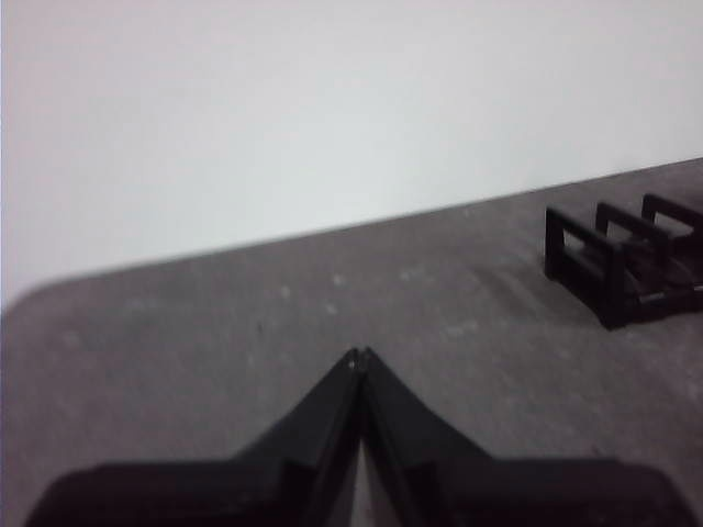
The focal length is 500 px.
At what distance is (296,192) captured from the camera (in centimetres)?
76.4

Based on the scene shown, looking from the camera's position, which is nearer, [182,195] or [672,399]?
[672,399]

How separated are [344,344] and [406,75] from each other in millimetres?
438

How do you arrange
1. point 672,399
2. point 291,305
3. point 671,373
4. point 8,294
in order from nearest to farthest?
1. point 672,399
2. point 671,373
3. point 291,305
4. point 8,294

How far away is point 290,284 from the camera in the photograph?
2.015 feet

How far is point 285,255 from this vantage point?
27.90 inches

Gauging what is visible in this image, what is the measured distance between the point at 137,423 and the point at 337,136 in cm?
48.5

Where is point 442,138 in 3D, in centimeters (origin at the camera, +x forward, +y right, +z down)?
(77.0, 12.7, -19.3)

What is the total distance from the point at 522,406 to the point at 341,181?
1.603ft

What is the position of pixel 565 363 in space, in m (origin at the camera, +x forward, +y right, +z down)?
(0.401, 0.165, 0.080)

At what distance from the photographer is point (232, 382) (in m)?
0.442

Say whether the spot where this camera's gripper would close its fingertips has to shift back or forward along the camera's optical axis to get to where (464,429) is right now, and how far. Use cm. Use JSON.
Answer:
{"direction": "forward", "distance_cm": 21.8}

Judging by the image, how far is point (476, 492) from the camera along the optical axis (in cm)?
5.3

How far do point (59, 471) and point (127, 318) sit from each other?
245mm

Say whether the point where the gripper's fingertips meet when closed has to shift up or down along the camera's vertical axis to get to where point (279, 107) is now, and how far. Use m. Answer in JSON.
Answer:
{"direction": "up", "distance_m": 0.251}

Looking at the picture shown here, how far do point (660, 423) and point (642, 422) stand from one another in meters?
0.011

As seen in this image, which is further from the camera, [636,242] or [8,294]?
[8,294]

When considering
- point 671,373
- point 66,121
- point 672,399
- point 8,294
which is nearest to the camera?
point 672,399

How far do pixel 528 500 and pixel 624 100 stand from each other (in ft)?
2.916

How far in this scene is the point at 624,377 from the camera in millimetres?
378

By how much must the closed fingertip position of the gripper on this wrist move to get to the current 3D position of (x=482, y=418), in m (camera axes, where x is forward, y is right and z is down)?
(0.225, 0.088, 0.084)

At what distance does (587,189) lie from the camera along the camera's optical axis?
78.7 cm

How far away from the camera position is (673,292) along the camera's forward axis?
43.7cm

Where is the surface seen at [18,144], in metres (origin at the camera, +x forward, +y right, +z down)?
(0.675, -0.461, -0.162)

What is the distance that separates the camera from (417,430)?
0.087 metres

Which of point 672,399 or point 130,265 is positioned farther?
point 130,265

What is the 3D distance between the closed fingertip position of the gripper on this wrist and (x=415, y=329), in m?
0.354
